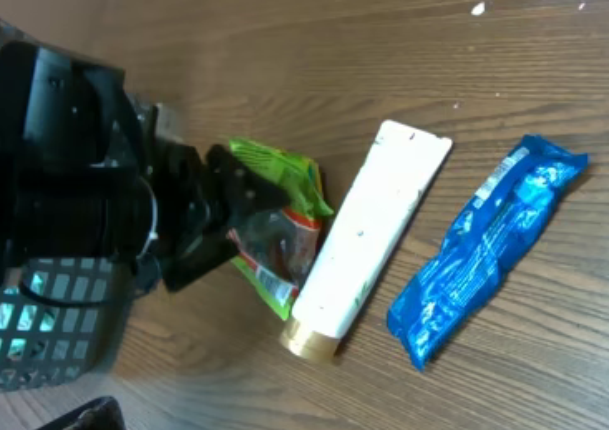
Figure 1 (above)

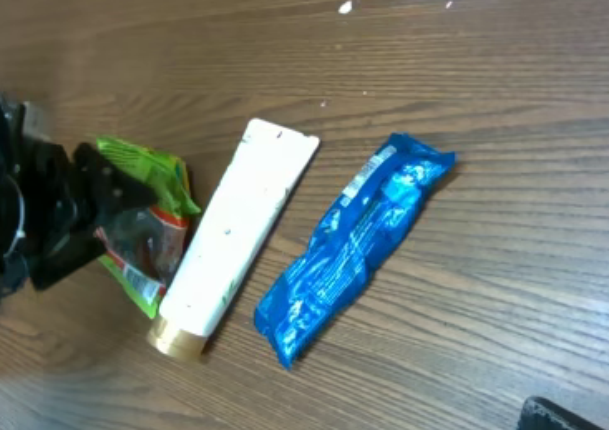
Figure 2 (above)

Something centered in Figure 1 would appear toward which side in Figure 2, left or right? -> Left
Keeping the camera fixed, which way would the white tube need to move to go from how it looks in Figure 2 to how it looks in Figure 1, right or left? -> Right
